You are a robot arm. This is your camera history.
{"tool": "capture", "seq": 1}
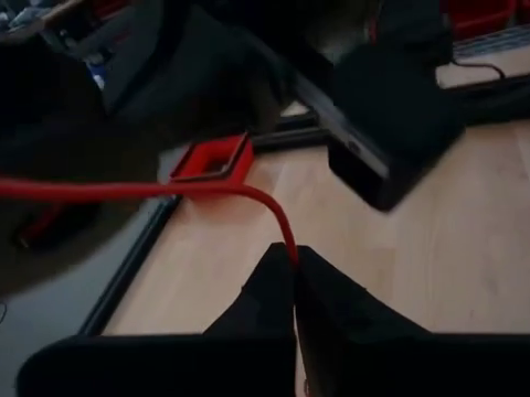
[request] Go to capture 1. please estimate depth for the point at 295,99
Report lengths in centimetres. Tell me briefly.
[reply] About 14.0 centimeters.
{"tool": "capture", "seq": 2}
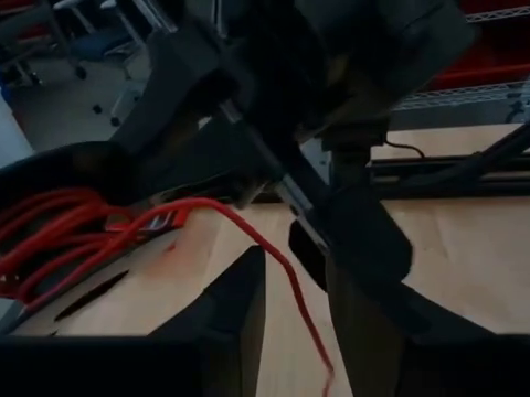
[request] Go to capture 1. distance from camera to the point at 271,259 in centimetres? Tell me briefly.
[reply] 9.4 centimeters.
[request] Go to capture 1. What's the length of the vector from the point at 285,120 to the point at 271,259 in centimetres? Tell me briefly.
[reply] I'd say 53.6 centimeters.
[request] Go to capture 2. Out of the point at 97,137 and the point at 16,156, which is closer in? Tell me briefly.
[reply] That's the point at 16,156.
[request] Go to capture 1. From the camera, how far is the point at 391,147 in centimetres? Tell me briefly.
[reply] About 9.6 centimeters from the camera.
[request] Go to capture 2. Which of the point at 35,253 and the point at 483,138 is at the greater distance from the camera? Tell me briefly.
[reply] Probably the point at 483,138.
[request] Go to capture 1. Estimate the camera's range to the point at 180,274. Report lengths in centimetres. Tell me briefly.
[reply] It's about 46.5 centimeters away.
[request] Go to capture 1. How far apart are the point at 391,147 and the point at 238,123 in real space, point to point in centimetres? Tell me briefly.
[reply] That's roughly 7.5 centimeters.
